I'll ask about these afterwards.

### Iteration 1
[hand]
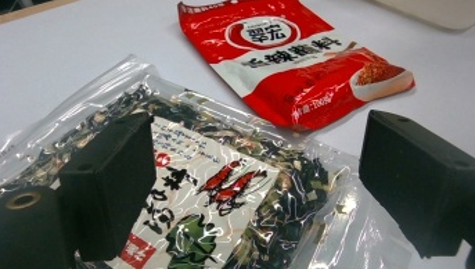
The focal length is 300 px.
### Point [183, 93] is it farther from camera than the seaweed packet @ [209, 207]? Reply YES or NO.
YES

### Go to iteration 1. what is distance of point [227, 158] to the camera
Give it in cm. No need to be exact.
20

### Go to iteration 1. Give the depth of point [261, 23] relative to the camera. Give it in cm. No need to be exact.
34


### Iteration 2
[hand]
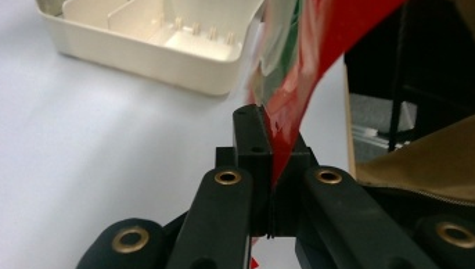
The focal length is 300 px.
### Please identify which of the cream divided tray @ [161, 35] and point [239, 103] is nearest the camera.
point [239, 103]


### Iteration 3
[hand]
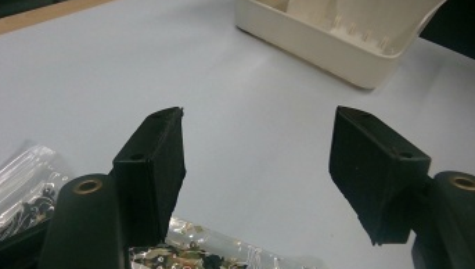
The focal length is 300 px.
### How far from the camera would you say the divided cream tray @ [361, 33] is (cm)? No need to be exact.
45

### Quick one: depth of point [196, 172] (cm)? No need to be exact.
25

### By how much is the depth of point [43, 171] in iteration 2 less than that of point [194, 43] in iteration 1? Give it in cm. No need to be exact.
7

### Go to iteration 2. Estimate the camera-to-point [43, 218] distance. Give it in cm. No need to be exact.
21

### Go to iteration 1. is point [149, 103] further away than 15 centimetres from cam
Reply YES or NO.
YES

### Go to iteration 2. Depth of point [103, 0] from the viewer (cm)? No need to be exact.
36

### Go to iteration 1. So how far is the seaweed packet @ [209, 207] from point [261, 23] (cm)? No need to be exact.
24

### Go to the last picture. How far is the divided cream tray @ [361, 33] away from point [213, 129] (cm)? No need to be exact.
30

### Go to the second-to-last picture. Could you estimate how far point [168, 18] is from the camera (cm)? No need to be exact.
42

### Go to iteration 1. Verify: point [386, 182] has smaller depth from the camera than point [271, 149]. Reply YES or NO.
YES

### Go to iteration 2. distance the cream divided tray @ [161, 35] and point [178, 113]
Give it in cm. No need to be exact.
15

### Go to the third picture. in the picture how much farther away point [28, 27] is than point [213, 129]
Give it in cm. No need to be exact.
8

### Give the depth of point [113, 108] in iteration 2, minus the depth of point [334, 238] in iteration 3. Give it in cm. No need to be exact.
8

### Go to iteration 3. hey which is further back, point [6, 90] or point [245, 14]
point [245, 14]

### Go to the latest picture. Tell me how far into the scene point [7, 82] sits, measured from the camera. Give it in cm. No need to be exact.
29

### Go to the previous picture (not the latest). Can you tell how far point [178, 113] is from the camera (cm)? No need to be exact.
31

